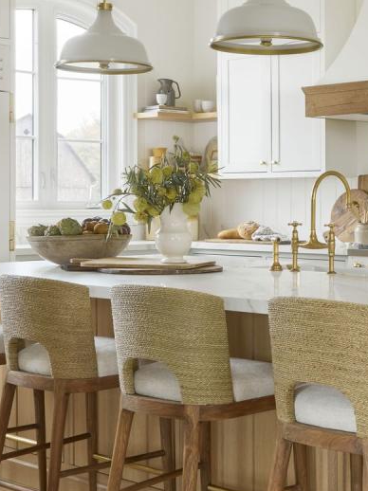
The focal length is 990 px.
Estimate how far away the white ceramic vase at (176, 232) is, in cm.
386.1
